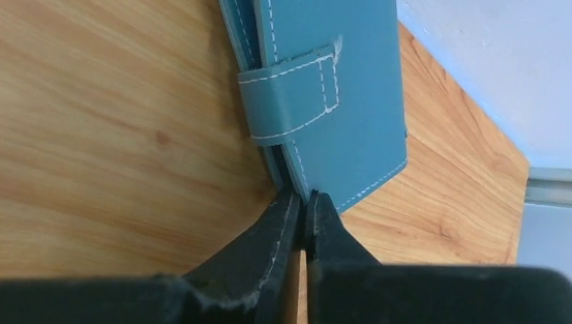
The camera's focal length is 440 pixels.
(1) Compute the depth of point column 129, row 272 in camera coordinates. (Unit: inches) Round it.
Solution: 5 inches, roughly.
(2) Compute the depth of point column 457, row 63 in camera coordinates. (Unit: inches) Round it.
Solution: 10 inches, roughly.
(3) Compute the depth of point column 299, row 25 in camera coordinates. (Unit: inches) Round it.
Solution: 5 inches, roughly.
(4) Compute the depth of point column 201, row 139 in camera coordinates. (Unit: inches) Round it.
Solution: 5 inches, roughly.
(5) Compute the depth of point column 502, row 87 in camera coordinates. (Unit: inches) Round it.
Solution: 10 inches, roughly.
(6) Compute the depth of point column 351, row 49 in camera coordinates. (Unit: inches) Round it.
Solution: 5 inches, roughly.
